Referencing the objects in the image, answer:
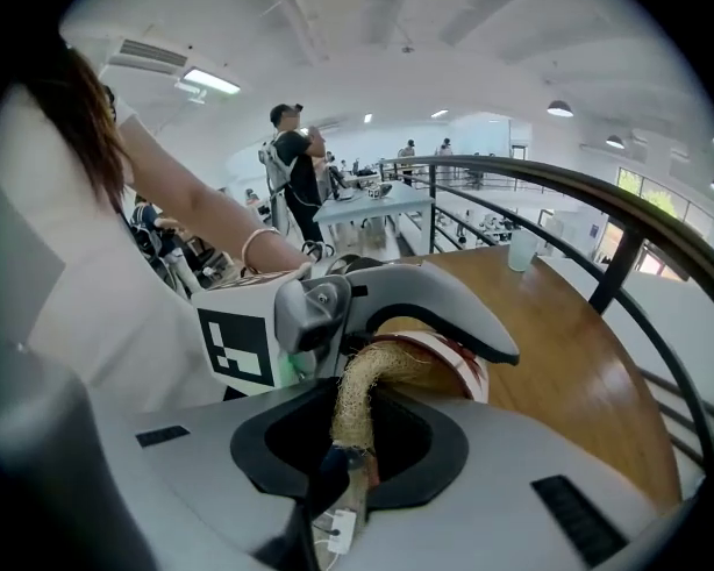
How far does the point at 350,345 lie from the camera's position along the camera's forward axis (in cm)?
10.9

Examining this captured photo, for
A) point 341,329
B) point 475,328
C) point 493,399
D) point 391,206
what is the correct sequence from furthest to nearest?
point 391,206 → point 493,399 → point 341,329 → point 475,328

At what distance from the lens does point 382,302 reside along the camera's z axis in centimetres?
9.6

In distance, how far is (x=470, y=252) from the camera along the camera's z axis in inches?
19.84

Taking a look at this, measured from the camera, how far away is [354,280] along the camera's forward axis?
0.326 feet

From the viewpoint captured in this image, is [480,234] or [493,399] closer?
[493,399]

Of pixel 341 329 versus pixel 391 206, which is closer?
pixel 341 329

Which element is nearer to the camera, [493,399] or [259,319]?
[259,319]

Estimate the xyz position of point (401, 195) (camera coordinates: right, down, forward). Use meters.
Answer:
(0.325, -0.654, 1.190)

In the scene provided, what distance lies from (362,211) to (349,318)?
3.587ft

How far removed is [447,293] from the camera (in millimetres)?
82

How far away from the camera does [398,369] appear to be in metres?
0.096

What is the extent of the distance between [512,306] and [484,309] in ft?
1.218

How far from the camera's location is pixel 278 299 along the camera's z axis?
83 mm

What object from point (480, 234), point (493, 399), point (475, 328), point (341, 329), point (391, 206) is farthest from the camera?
point (391, 206)

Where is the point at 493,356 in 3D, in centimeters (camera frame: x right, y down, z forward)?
(7.1, 3.6, 7.4)

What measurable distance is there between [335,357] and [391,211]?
1.124 metres

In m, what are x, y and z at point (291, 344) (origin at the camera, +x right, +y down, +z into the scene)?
(-0.033, 0.030, 0.083)

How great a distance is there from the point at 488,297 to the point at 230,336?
0.465 metres

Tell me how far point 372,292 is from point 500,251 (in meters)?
0.605

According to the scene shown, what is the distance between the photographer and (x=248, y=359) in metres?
0.093

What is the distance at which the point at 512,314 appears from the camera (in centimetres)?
30.1

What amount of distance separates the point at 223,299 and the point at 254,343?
0.100 ft
